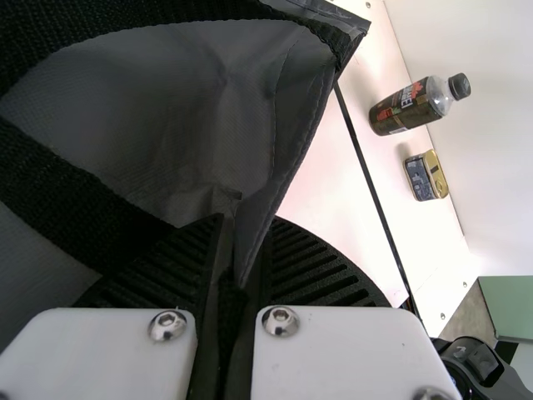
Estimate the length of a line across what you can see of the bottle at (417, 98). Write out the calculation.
Real size ≈ 7.1 cm
Endpoints: (411, 85), (429, 122)
Apparent size = √((429 - 411)² + (122 - 85)²) = 41 px
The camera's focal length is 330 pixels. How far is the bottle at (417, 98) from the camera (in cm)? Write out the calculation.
Depth = focal length · real size / apparent size = 330 · 7.1 / 41 = 57.1 cm
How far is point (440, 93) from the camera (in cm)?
53.3
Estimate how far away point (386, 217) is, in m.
0.585
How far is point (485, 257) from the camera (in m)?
0.770
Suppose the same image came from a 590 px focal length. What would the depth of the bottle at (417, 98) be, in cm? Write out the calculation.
Depth = focal length · real size / apparent size = 590 · 7.1 / 41 = 102.2 cm
